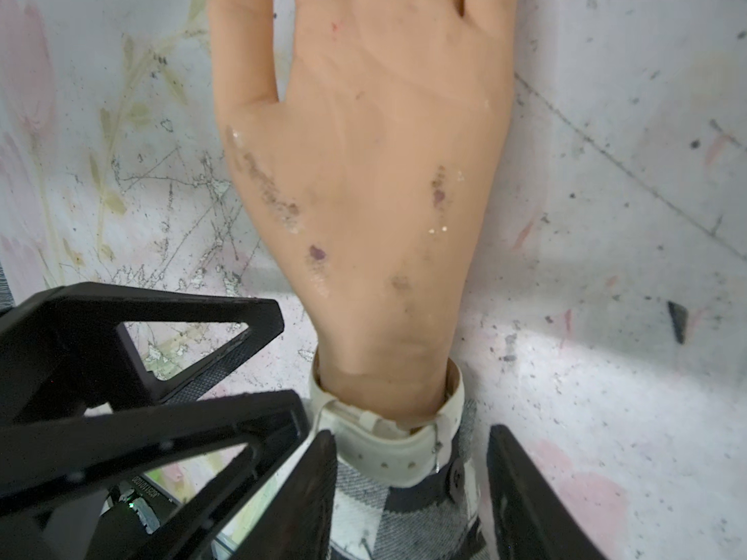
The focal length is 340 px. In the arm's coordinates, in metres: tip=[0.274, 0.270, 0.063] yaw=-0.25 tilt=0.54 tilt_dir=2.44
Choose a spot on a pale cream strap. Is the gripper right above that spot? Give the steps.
Pale cream strap: pixel (394, 455)
Spot straight below the gripper: (411, 445)
Offset right in the picture ≈ -0.004 m
Offset up in the picture ≈ -0.002 m
Picture right, in the arm's axes = (cos(yaw), sin(yaw)) = (cos(-0.25), sin(-0.25)) = (0.969, -0.247)
Picture up, in the arm's axes = (-sin(yaw), cos(yaw)) = (0.247, 0.969)
Move = offset right · picture right + offset up · picture up = -0.004 · (0.969, -0.247) + (-0.002) · (0.247, 0.969) = (-0.004, -0.001) m
Goal = tip + move = (0.274, 0.270) + (-0.004, -0.001) = (0.270, 0.269) m
Distance to move = √((-0.004)² + (-0.001)²) = 0.004 m
Lined up (within 0.02 m)? 0.004 < 0.02, so yes
